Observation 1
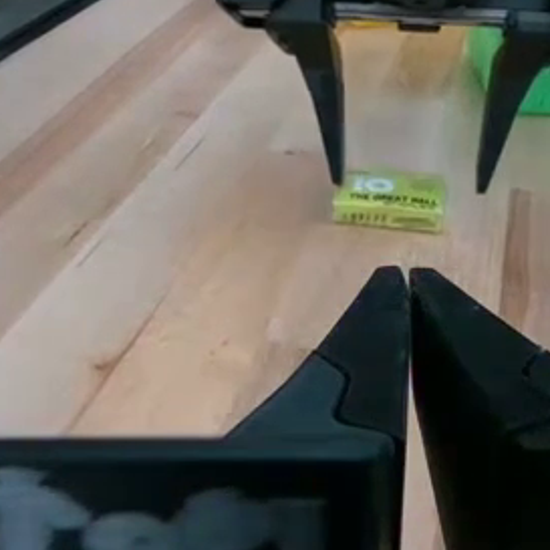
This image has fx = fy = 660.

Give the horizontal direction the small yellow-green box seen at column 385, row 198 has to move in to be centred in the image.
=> Left
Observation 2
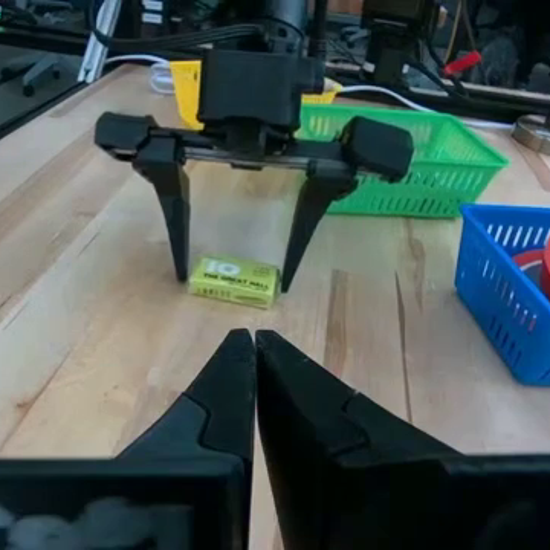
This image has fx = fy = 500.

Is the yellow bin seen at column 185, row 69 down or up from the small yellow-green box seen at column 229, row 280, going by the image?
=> Up
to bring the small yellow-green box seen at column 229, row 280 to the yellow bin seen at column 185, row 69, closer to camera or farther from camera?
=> Farther
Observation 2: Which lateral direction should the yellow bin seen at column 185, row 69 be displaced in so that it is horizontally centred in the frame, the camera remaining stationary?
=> Right
